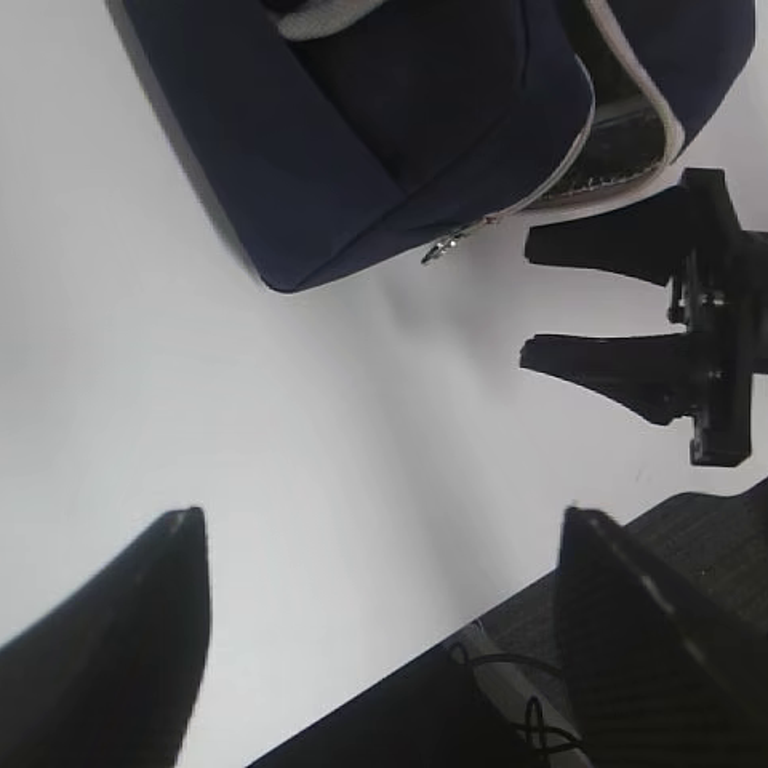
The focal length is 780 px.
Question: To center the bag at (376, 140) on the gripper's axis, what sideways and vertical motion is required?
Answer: 0.1 in right, then 1.7 in up

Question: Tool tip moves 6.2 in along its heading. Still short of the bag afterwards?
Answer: Yes

